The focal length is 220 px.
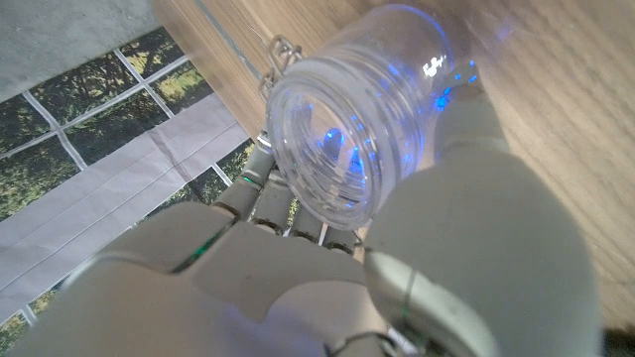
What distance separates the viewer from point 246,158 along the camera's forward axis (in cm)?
56.3

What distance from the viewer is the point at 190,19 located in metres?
0.42

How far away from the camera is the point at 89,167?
473 millimetres

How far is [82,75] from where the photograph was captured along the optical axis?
524 millimetres

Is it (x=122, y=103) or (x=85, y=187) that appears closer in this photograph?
(x=85, y=187)

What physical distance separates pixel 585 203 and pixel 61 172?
77.1cm

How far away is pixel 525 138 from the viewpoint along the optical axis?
0.14 metres

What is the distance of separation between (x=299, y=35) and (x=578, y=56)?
0.21 metres

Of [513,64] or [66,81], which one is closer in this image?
[513,64]

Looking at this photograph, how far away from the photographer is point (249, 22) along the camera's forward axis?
282 mm

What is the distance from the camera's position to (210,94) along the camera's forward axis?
1.920ft

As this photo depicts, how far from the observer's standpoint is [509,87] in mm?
128

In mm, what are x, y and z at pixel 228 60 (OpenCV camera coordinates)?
(-165, -207, 396)

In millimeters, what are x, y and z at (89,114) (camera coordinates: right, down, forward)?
(-527, -151, 506)

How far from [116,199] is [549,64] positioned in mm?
660

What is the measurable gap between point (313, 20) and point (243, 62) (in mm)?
198

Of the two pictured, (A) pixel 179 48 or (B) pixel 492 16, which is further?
(A) pixel 179 48

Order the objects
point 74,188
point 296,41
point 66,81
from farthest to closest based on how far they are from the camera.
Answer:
point 66,81 > point 74,188 > point 296,41

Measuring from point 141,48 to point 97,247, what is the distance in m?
0.46

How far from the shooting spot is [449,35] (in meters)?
0.14

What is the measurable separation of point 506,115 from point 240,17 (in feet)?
1.03

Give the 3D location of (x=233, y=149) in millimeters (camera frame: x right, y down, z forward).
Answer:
(-221, -87, 560)

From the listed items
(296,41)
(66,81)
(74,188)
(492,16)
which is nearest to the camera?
(492,16)
